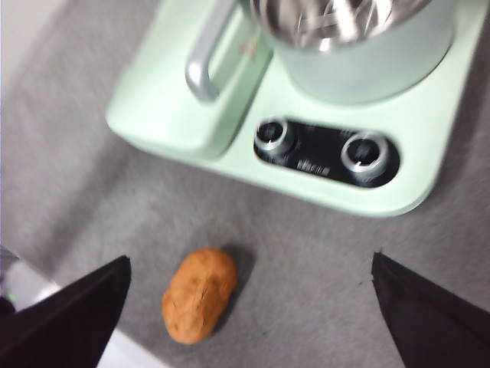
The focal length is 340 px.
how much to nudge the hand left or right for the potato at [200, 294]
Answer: Left 4.7 centimetres.
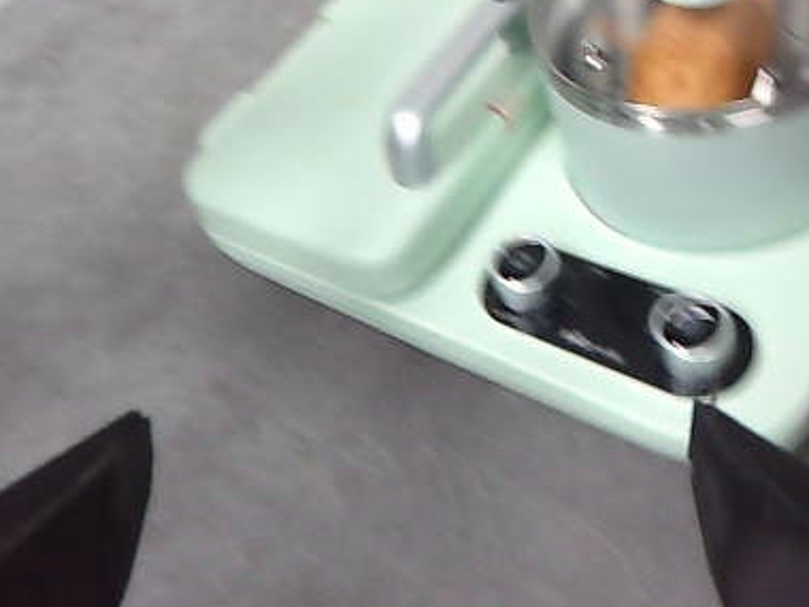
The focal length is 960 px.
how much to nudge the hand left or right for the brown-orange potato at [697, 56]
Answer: Right 12.4 centimetres.
